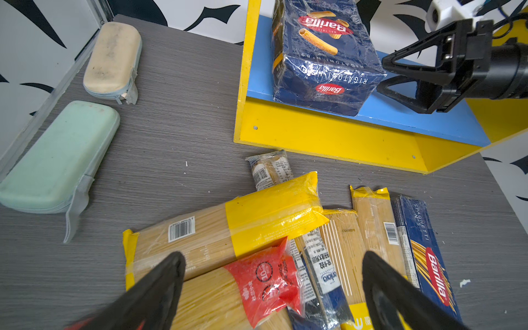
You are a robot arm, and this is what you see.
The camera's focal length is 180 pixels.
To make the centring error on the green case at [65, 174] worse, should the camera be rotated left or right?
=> right
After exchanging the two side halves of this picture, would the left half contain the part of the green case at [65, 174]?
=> no
